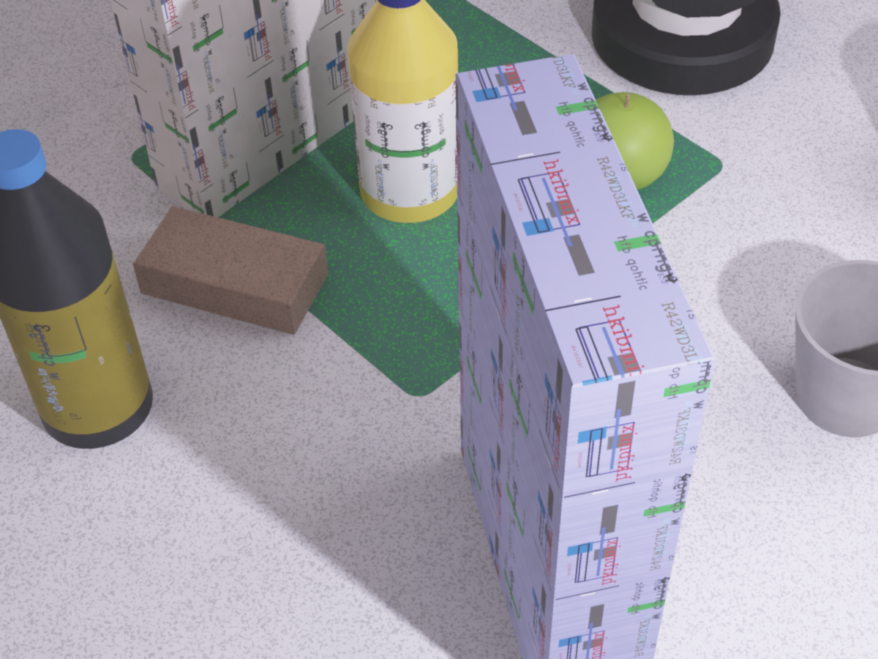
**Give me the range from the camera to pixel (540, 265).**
About 53.4 cm.

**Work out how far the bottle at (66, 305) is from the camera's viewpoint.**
About 73.8 cm.

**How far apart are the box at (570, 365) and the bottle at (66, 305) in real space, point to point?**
About 34.0 cm.

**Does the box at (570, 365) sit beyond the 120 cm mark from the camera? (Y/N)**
N.

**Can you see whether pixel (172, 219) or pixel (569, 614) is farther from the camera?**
Pixel (172, 219).

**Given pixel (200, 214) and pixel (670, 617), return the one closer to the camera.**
Pixel (670, 617).

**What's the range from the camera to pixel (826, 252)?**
About 92.2 cm.

